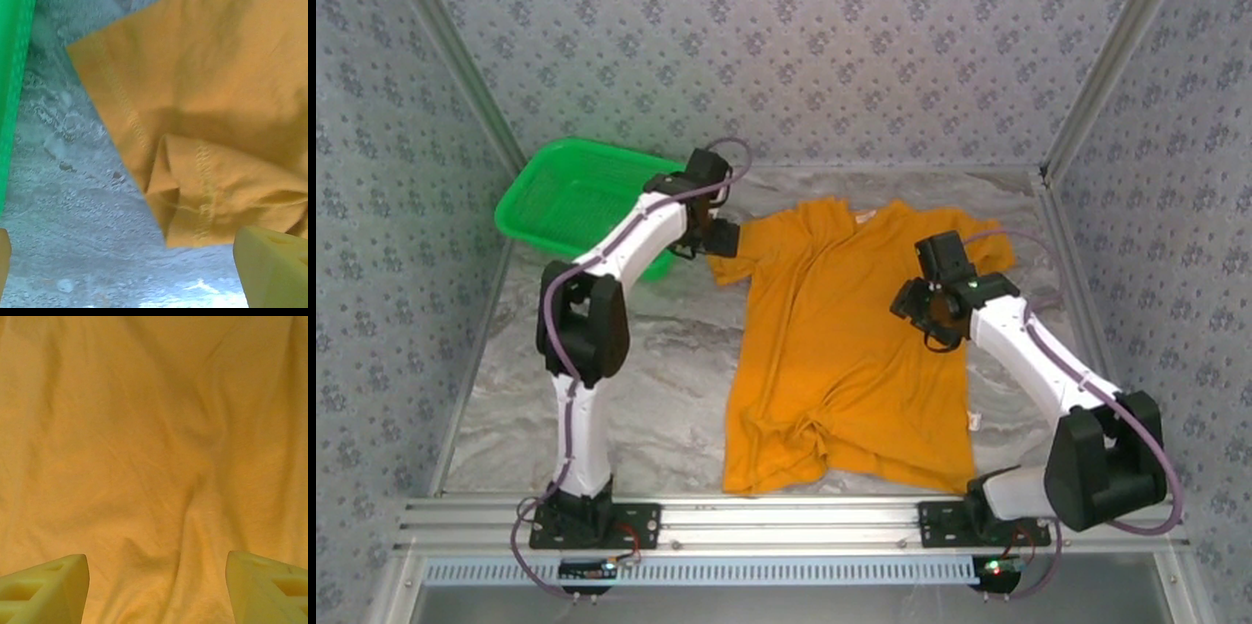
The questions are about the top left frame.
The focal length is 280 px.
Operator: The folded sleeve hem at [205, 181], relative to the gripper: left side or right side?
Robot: right
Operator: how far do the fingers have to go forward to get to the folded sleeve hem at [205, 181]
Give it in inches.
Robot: 2.3
